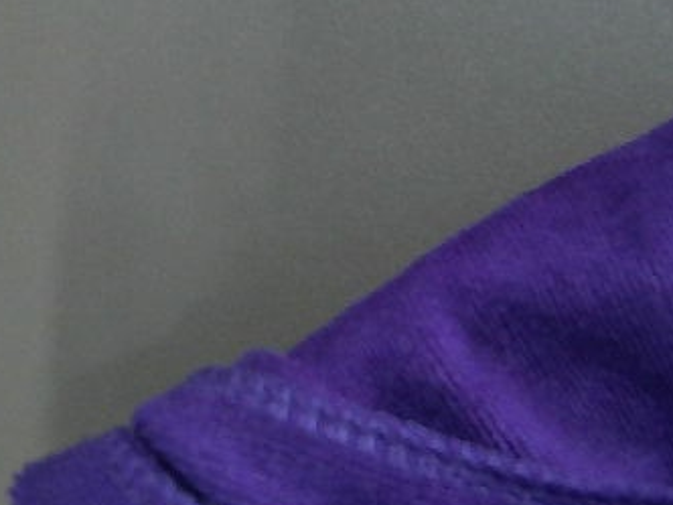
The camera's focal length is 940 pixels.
Q: Tell me by how much pixel (276,5) is farther from the camera than pixel (550,224). Report lengths in meters.
A: around 0.026 m
Q: I want to know how far pixel (570,284) is from the camera. Report lengths in meters.
A: around 0.130 m
Q: I want to know how far pixel (665,15) is from the camera. Report lengths in meters.
A: around 0.152 m
Q: What depth would a depth sensor at the camera report for pixel (120,321) (meters)?
A: around 0.166 m
Q: Pixel (355,347) — depth (meters)?
A: around 0.137 m
Q: What's the depth of pixel (321,274) in this frame (meters)?
A: around 0.161 m
Q: Judging from the image, how far is pixel (120,321) from pixel (550,224) (meters)?
A: around 0.077 m
